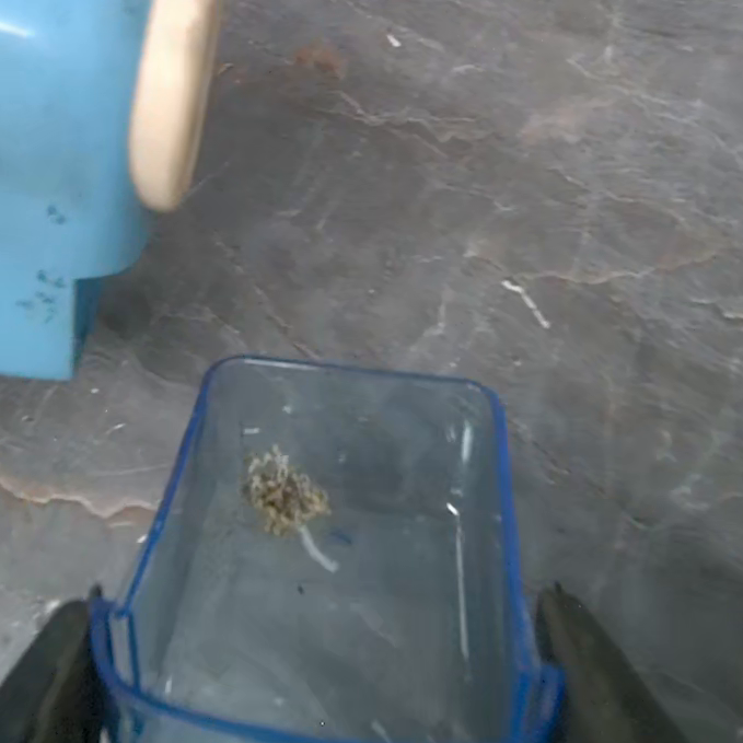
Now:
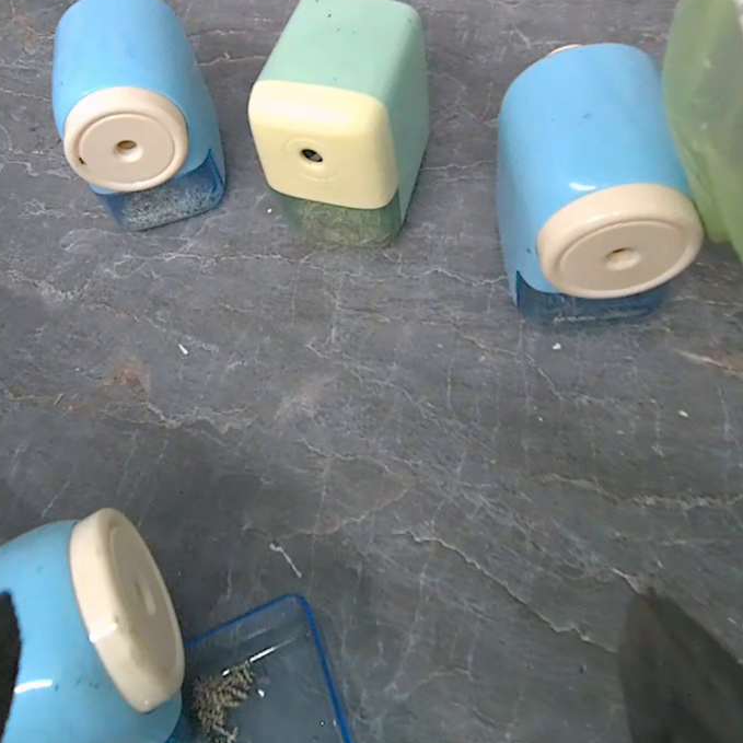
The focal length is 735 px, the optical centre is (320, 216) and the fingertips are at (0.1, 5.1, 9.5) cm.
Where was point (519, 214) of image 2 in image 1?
out of view
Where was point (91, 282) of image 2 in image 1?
out of view
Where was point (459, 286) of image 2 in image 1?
out of view
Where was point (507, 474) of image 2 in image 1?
out of view
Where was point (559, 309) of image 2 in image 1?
out of view
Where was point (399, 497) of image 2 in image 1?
[702, 259]
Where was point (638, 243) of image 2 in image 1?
out of view
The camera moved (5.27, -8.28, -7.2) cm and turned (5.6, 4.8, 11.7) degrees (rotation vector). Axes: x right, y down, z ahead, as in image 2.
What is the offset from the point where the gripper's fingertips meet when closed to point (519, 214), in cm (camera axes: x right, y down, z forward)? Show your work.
In image 1: out of view, so can't triangulate
Depth by eye ≈ 25.1 cm
Right of the camera = (x - centre x) × depth / focal length = (519 - 320) × 25.1 / 735 = 6.8 cm
Down from the camera = (y - centre y) × depth / focal length = (214 - 216) × 25.1 / 735 = -0.1 cm
From the fingertips = (right, down, depth) - fingertips = (6.8, -0.1, 25.1) - (0.1, 5.1, 9.5) = (6.7, -5.2, 15.6) cm
Is that point where the fingertips would close? no
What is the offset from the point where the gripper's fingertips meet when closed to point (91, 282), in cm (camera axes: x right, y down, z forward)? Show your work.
In image 1: out of view, so can't triangulate
Depth by eye ≈ 33.7 cm
Right of the camera = (x - centre x) × depth / focal length = (91 - 320) × 33.7 / 735 = -10.5 cm
Down from the camera = (y - centre y) × depth / focal length = (282 - 216) × 33.7 / 735 = 3.0 cm
From the fingertips = (right, down, depth) - fingertips = (-10.5, 3.0, 33.7) - (0.1, 5.1, 9.5) = (-10.6, -2.1, 24.2) cm
Is that point where the fingertips would close? no
